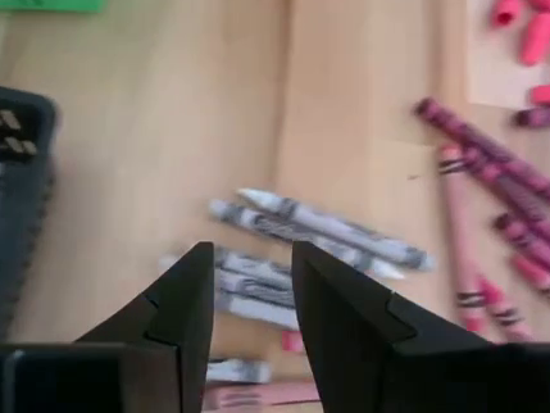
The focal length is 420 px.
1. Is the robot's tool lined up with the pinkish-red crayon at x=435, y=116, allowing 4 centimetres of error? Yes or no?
no
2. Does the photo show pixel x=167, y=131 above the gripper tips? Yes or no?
yes
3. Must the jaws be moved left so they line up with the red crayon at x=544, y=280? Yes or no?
no
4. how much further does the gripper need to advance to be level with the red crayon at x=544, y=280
2.5 inches
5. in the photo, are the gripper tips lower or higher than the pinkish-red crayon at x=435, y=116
lower
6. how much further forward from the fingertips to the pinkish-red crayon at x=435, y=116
4.1 inches
